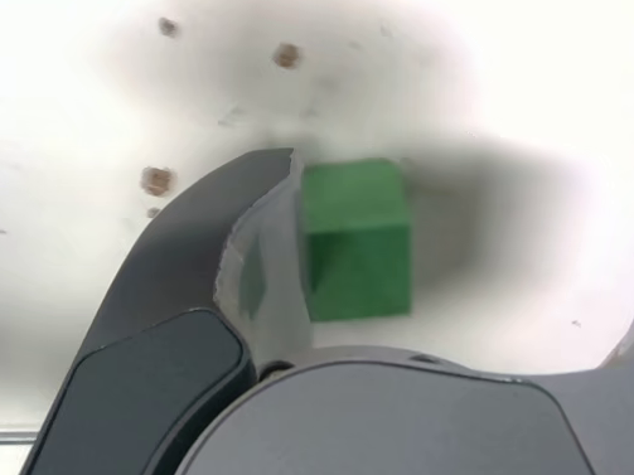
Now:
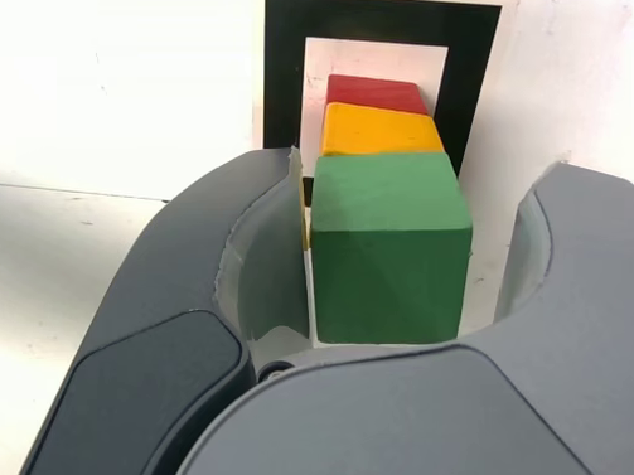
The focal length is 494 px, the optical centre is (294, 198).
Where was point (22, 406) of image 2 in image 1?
out of view
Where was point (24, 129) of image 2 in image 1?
out of view
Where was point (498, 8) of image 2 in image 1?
out of view
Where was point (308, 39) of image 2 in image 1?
out of view
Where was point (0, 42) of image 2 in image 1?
out of view
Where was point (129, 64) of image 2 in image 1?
out of view
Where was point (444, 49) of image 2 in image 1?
out of view
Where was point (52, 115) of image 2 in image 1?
out of view
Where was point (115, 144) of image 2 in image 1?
out of view
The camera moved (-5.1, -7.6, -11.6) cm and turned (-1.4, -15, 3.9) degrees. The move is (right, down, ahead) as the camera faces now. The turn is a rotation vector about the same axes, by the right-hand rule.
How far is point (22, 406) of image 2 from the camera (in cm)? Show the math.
Match in image 1: out of view, so can't triangulate
Depth ≈ 38.8 cm
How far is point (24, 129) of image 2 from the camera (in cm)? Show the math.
Match in image 1: out of view, so can't triangulate
Depth ≈ 25.0 cm
